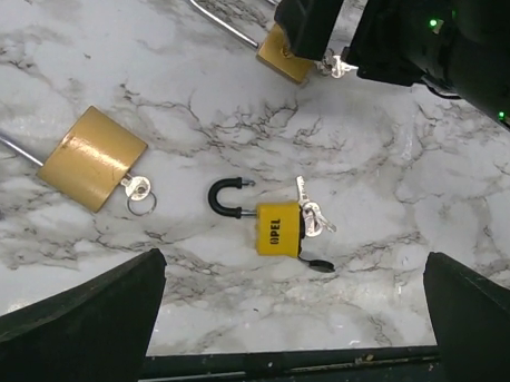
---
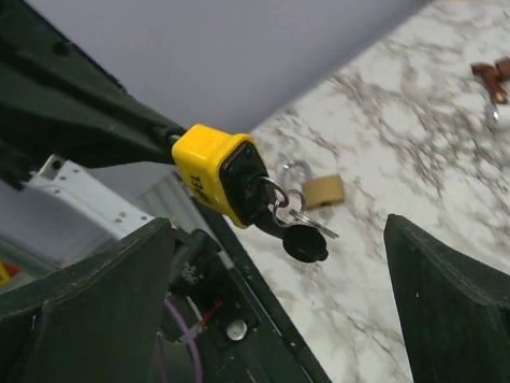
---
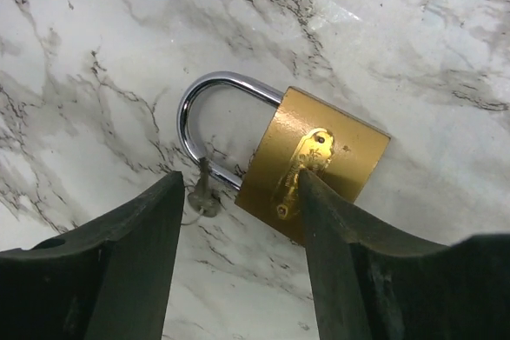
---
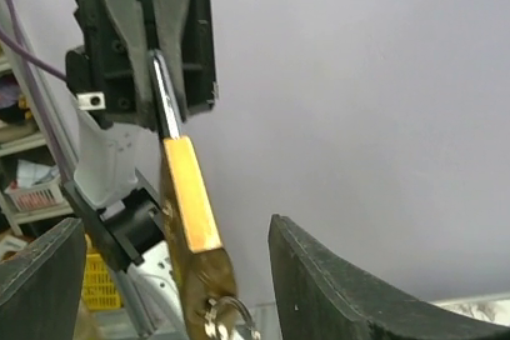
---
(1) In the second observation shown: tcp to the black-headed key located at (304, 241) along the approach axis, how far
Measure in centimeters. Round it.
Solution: Roughly 3 centimetres ahead of the tips.
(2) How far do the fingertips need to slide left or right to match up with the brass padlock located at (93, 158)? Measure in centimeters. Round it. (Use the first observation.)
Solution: Roughly 16 centimetres to the left.
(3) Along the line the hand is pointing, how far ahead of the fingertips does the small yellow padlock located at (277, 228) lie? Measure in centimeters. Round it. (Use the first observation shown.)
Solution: 14 centimetres more.
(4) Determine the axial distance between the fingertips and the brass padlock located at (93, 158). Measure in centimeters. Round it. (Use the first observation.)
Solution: About 16 centimetres, forward only.
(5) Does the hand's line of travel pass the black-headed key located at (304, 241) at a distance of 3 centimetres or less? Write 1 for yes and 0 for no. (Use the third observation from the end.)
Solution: 0
